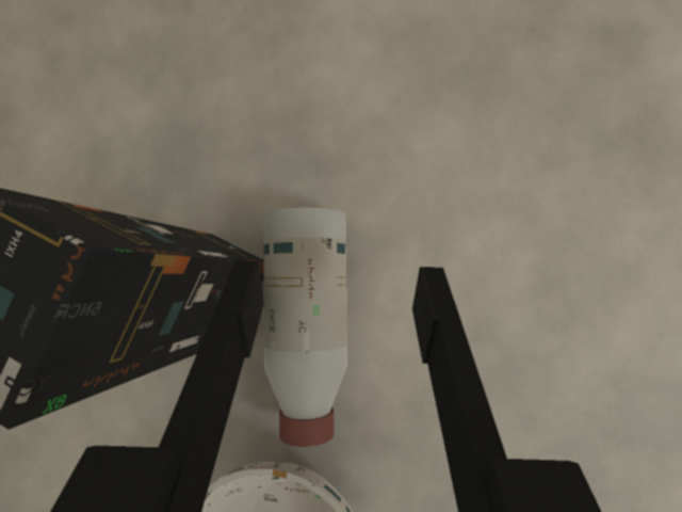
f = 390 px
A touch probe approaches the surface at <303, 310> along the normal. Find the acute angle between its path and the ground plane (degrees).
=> 80°
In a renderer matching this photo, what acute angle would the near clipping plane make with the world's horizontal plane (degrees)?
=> 9°
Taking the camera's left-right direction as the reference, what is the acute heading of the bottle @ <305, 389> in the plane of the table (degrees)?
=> 89°
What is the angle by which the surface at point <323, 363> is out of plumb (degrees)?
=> 54°
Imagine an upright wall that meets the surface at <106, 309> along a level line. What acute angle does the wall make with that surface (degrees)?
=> 0°
